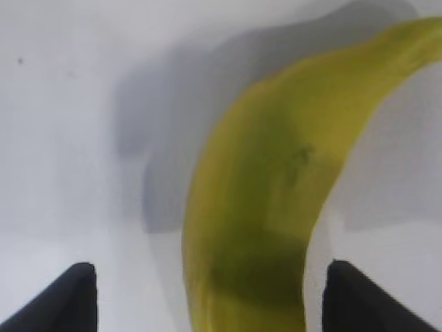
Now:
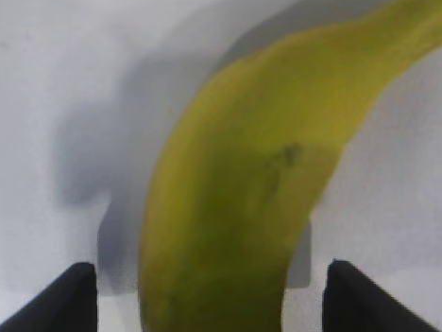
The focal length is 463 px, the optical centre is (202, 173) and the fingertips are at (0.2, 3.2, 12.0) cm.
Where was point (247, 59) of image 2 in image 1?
[269, 80]
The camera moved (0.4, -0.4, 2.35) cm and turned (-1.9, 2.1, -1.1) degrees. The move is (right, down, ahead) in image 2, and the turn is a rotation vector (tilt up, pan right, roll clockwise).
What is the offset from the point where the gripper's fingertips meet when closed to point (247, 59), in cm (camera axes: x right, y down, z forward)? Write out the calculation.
Match in image 1: (269, 80)
Lens distortion: small
With the camera's turn undone = (269, 80) rotated by (1.9, -2.1, 1.1) degrees = (254, 66)
Shift in x = 254 - 247 = 7 px, too small to triangulate
Depth ≈ 10.1 cm
Right of the camera = (x - centre x) * depth / focal length = (247 - 202) * 10.1 / 463 = 1.0 cm
Down from the camera = (y - centre y) * depth / focal length = (59 - 173) * 10.1 / 463 = -2.5 cm
From the fingertips = (right, down, depth) - fingertips = (1.0, -2.5, 10.1) - (0.2, 3.2, 12.0) = (0.8, -5.7, -1.9) cm
Between the fingers? no
